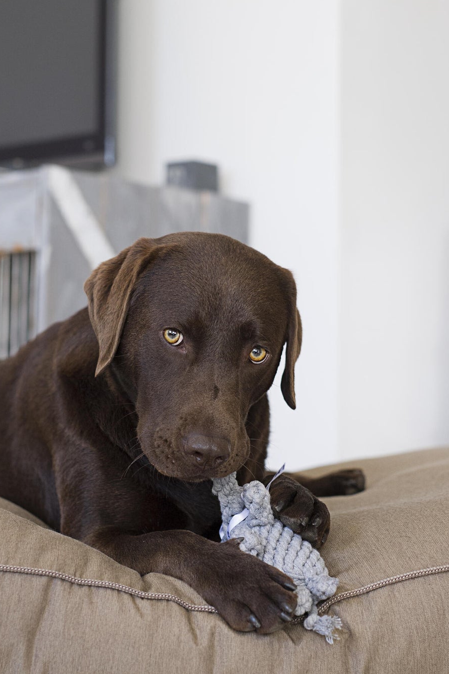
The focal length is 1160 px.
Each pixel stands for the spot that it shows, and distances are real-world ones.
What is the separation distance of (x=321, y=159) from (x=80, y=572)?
2.53 metres

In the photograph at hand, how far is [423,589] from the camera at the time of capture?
5.08 ft

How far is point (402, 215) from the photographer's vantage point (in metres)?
4.01

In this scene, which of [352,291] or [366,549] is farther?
[352,291]

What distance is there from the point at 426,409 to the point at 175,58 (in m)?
1.54

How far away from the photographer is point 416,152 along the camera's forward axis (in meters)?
4.07

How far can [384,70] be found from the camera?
3947mm

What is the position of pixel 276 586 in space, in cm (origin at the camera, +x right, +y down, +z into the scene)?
(7, 32, 147)

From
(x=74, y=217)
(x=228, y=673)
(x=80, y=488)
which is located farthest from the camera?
(x=74, y=217)

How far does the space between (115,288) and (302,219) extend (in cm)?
223

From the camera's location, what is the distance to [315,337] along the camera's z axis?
148 inches

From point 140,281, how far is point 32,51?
288 centimetres

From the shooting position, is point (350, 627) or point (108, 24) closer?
point (350, 627)

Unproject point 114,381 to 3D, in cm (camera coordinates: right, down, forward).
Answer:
(-17, 7, 178)

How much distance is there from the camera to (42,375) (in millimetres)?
2005

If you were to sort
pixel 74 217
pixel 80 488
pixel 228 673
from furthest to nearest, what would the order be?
1. pixel 74 217
2. pixel 80 488
3. pixel 228 673

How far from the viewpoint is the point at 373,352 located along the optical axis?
388cm

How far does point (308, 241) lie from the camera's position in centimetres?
383

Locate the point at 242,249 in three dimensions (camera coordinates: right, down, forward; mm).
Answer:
(27, -133, 1772)

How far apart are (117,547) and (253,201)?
246 centimetres

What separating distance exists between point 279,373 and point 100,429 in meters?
2.10

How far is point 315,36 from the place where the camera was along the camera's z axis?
384cm

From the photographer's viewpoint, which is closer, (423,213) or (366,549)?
(366,549)
